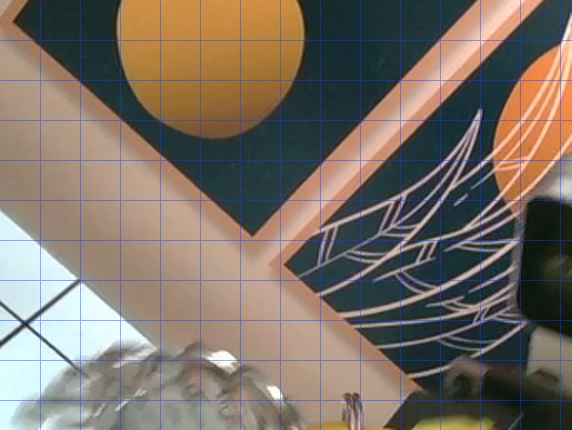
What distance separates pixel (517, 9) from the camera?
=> Around 0.593 metres.
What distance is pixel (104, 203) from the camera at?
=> I'd estimate 0.709 metres.
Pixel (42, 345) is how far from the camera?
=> Maybe 0.547 metres.
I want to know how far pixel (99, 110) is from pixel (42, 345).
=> About 0.246 metres, straight-line.
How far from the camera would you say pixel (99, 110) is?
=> It's about 0.685 metres away.
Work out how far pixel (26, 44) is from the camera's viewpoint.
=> 0.679 metres, roughly.
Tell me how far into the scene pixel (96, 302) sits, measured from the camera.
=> Around 0.633 metres.
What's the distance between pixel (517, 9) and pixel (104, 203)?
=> Close to 0.439 metres.
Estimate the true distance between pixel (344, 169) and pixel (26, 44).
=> About 0.328 metres apart.
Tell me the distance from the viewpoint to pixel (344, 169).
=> About 0.662 metres.
